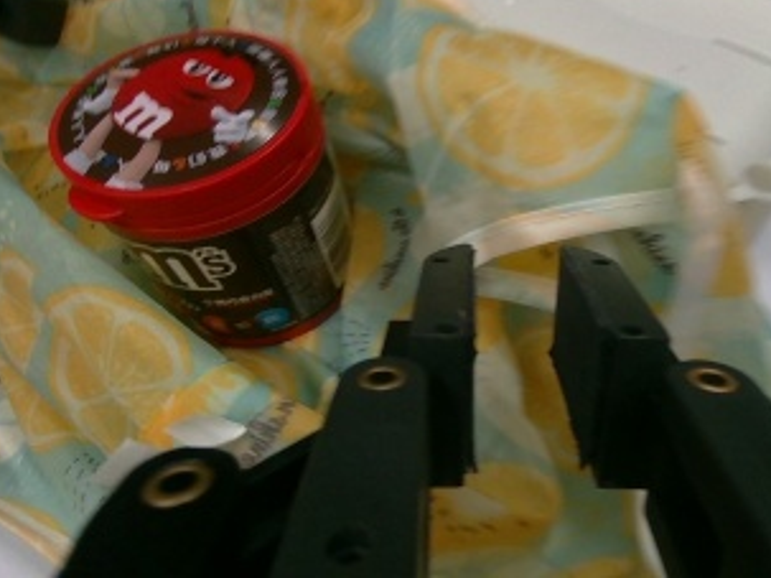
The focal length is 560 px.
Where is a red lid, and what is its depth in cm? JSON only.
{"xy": [189, 138], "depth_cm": 13.0}
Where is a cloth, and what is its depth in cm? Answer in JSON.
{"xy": [517, 151], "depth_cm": 14.6}
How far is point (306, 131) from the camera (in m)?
0.140
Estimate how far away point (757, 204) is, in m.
0.166
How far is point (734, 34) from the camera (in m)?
0.266
